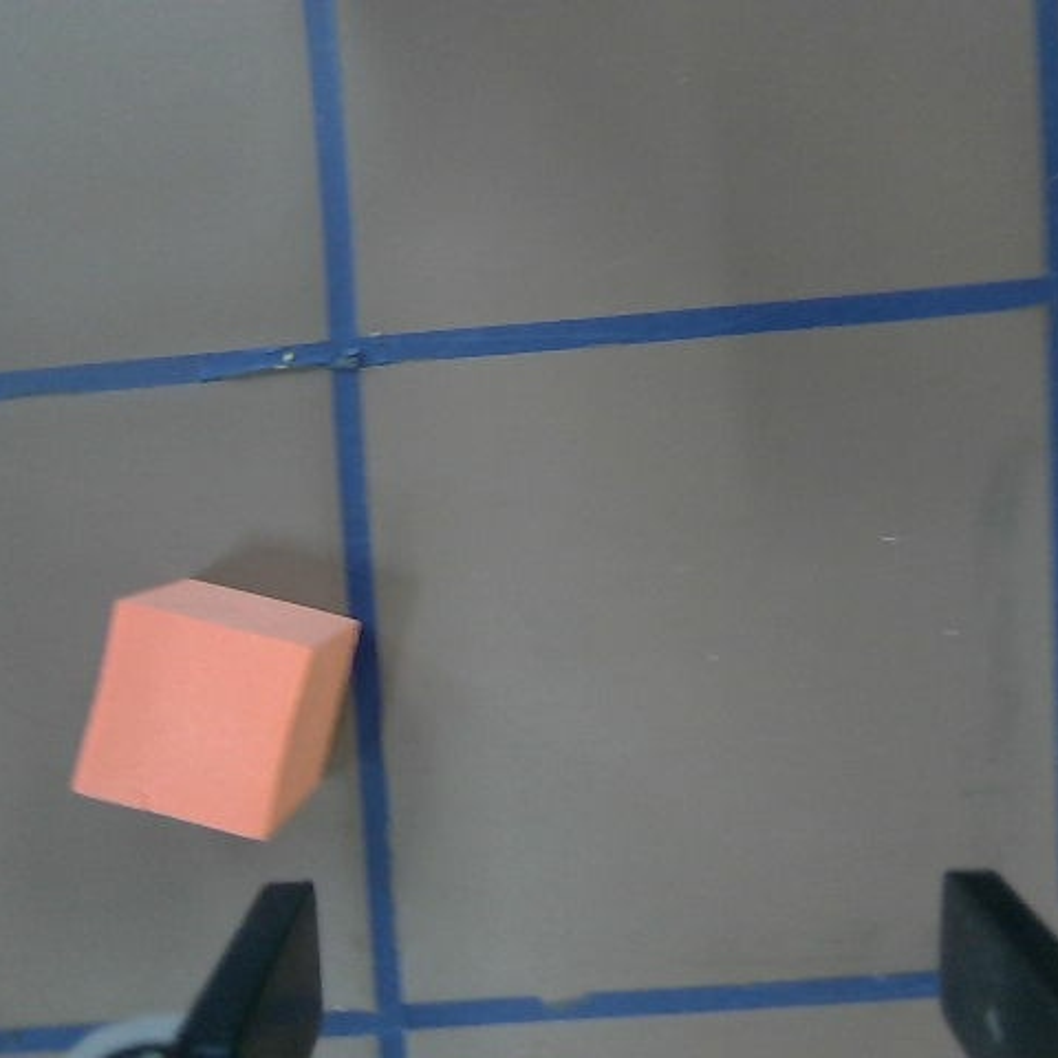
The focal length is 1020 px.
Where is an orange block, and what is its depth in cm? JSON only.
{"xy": [217, 710], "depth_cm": 29.9}
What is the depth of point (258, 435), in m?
0.35
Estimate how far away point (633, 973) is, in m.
0.36
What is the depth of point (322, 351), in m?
0.35
